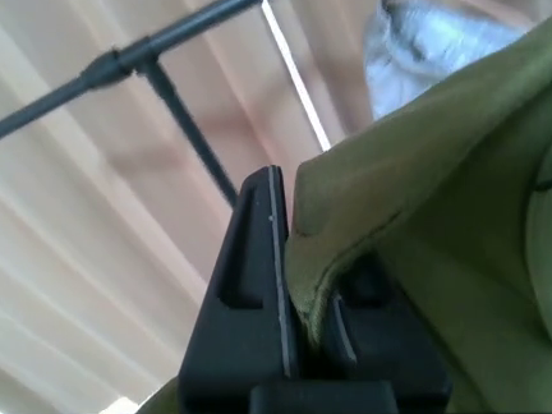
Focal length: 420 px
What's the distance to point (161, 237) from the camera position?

It's about 92.8 centimetres away.

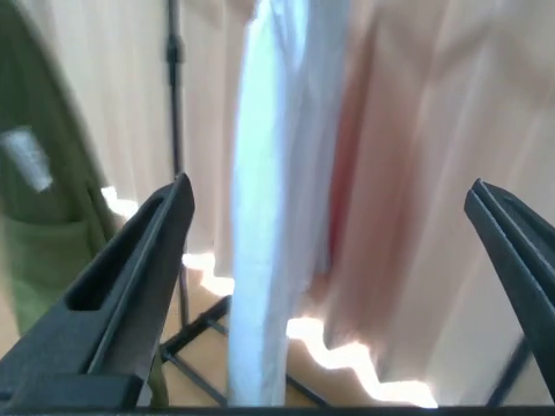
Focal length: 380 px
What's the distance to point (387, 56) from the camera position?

It's about 63.5 centimetres away.

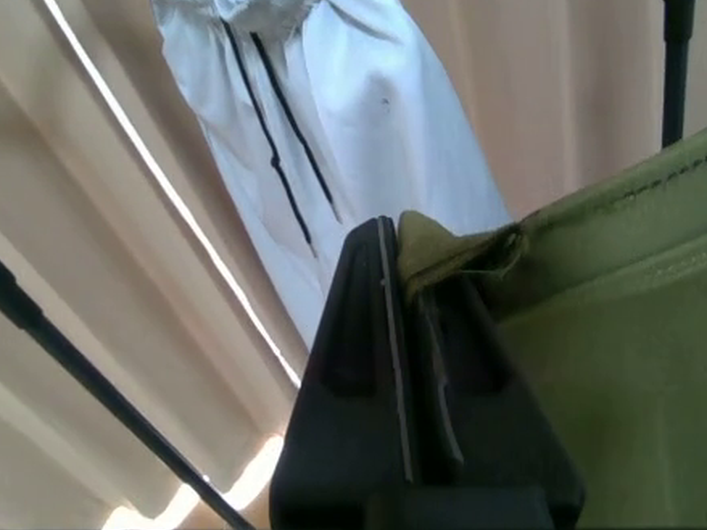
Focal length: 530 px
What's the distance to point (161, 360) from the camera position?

It's about 90.1 centimetres away.

